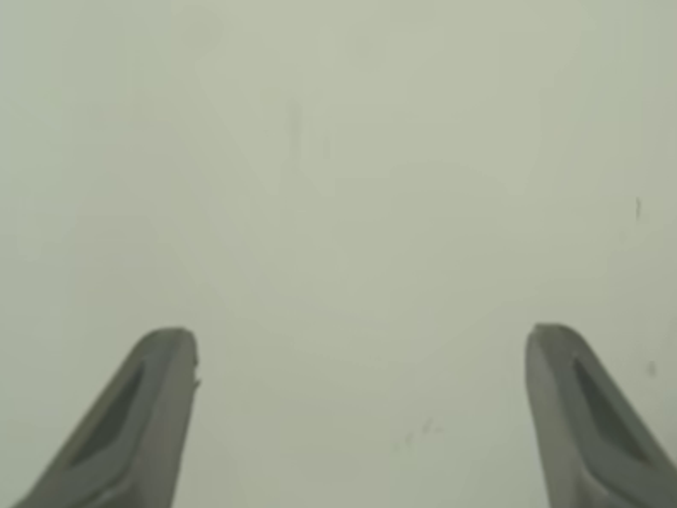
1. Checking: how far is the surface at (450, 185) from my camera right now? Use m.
0.602
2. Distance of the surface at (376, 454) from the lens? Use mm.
692
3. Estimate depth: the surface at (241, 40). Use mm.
605
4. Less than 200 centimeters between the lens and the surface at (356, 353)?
yes
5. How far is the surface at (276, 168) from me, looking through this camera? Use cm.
63.1
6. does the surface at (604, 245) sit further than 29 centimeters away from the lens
yes
